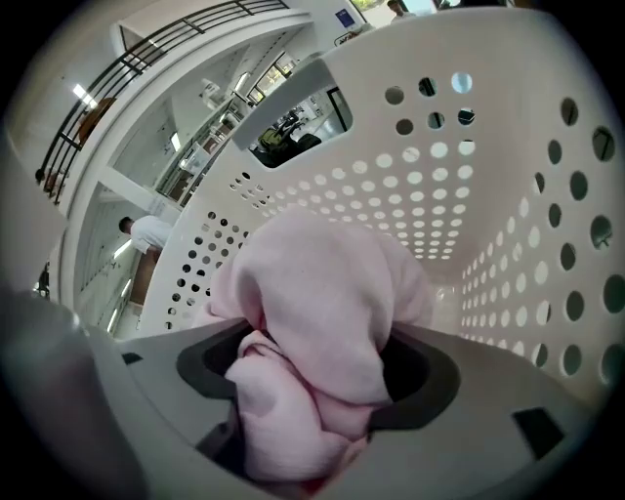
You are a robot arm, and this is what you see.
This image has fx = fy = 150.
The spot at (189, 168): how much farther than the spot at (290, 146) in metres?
That's about 0.44 m.

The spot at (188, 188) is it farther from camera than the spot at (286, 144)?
yep

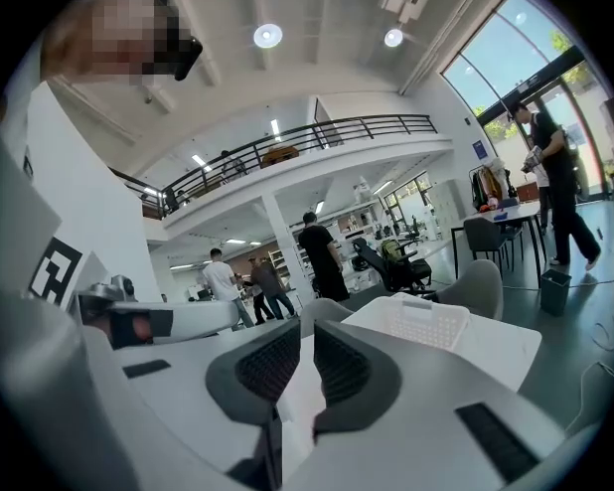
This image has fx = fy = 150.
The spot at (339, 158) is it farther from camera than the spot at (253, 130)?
nope

